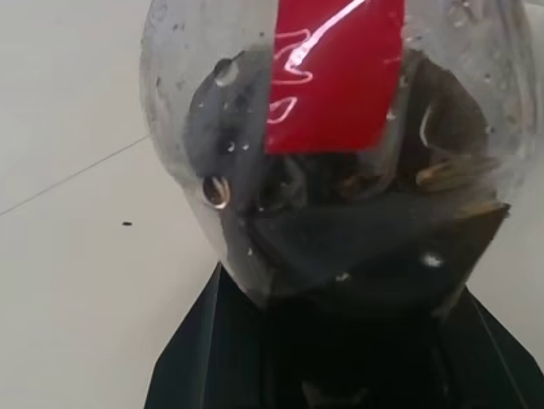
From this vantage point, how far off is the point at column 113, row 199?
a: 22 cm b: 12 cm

a: 22 cm

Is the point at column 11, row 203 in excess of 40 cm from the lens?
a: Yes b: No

b: No

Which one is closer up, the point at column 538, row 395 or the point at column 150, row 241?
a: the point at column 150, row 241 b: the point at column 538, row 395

b: the point at column 538, row 395

